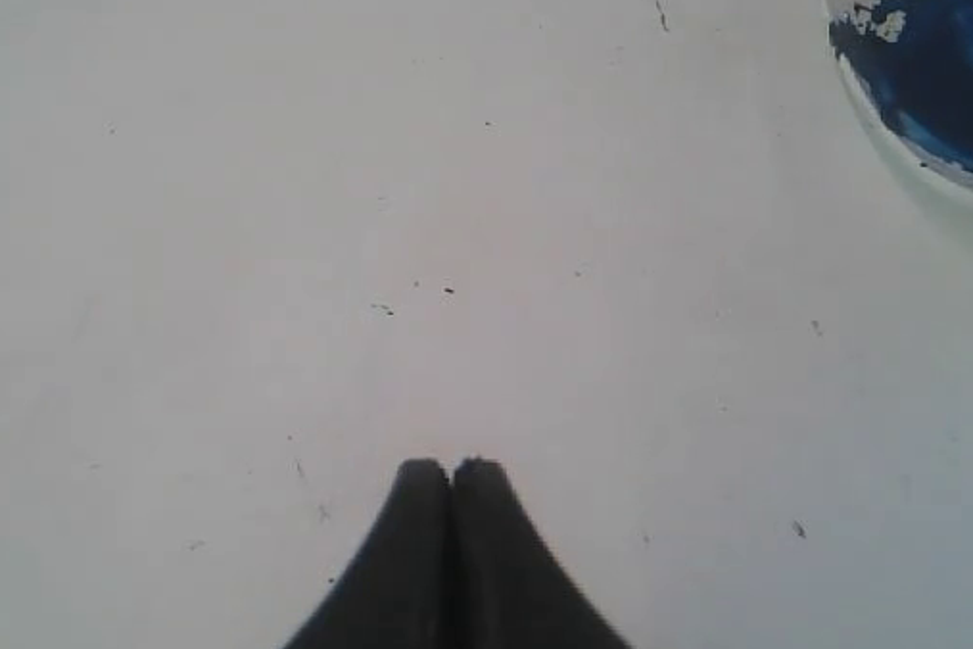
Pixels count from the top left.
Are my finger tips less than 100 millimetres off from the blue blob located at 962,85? no
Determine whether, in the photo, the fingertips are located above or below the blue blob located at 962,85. below
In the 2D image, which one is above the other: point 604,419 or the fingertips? point 604,419
